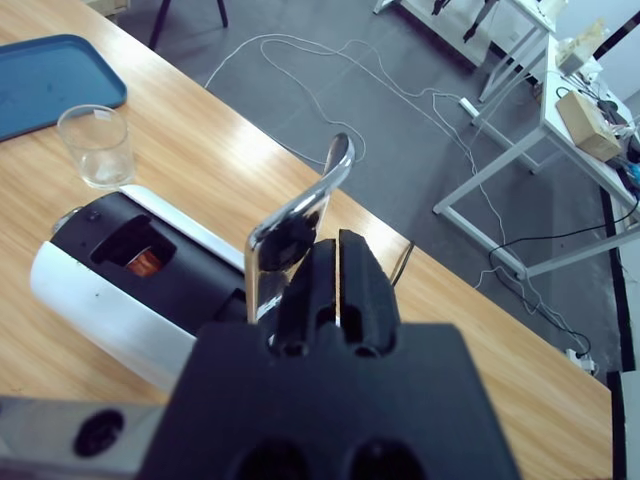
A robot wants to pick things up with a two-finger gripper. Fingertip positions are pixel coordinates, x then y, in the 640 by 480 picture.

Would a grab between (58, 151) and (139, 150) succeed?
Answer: Yes

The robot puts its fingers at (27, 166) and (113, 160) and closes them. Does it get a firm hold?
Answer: No

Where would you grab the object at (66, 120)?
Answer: [[55, 147], [139, 139]]

